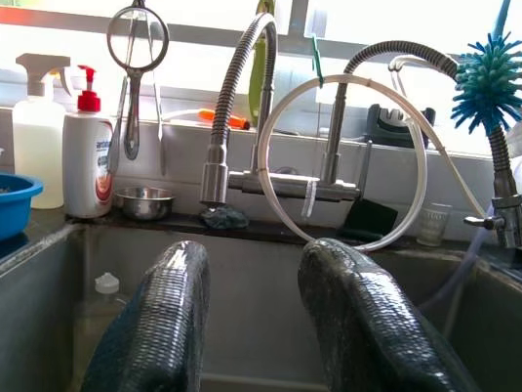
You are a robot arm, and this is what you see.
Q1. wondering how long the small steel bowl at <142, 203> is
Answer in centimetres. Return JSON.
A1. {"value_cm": 8.4}

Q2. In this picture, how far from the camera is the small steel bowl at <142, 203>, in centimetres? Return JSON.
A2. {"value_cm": 52.1}

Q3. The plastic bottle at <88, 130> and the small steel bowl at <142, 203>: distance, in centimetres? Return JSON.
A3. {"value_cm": 11.5}

